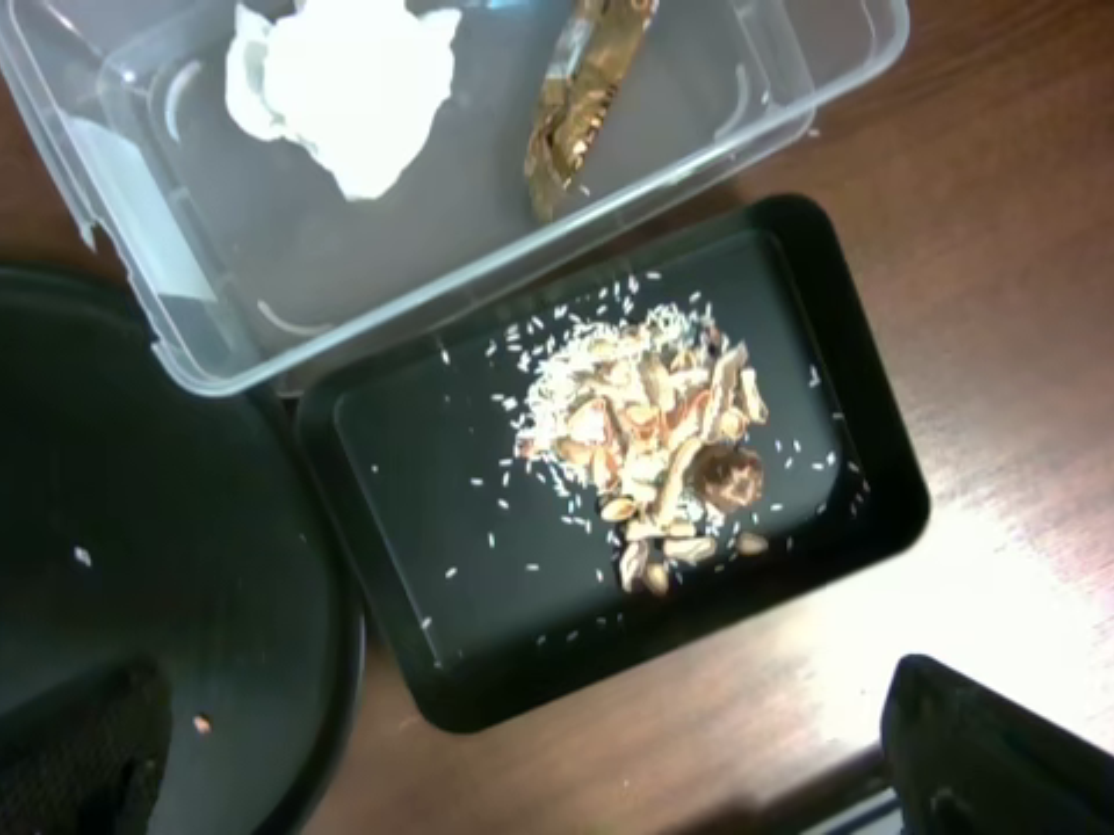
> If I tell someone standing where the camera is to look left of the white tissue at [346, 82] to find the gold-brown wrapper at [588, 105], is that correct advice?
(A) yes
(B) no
(B)
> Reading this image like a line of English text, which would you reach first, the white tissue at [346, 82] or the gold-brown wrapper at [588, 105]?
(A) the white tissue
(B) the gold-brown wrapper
(A)
